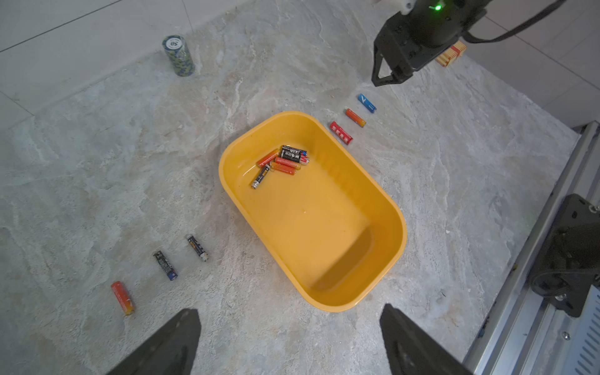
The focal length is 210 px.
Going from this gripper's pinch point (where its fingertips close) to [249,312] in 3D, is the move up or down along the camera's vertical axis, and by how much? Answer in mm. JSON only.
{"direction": "down", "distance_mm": 93}

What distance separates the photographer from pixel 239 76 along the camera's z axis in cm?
40.0

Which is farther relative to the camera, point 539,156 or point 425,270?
point 539,156

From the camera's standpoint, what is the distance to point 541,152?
1.351ft

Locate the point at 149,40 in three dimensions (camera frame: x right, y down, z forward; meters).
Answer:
(-0.280, -0.281, 0.410)

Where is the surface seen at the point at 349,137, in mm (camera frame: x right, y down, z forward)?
(99, -93, 369)

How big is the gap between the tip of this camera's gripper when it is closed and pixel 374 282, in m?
0.17

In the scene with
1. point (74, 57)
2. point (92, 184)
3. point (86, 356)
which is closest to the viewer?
point (86, 356)

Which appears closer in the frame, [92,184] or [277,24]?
[92,184]

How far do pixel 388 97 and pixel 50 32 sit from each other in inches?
22.74

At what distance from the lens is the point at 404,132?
39.5 cm

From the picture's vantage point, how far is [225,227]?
1.007ft

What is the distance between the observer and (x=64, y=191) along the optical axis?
30.4cm

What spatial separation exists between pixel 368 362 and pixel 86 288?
14.58 inches

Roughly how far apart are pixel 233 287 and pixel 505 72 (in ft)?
2.29

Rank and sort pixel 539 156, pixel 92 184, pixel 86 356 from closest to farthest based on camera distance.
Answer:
1. pixel 86 356
2. pixel 92 184
3. pixel 539 156

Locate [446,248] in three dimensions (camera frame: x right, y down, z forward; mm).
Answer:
(239, 79, 327)

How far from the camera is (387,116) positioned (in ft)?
1.33

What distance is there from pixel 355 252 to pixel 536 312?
0.28m

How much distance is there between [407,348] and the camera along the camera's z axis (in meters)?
0.07

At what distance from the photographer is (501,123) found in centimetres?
42.8

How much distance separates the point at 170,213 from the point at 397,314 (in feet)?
1.03

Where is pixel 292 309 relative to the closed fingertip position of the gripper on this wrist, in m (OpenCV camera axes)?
(-0.001, 0.093, 0.184)

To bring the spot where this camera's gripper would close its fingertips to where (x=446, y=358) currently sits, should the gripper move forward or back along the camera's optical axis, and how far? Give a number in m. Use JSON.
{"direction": "back", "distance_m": 0.032}

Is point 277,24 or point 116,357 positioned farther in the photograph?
point 277,24

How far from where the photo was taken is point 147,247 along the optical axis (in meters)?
0.29

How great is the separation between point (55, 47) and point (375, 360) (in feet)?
2.12
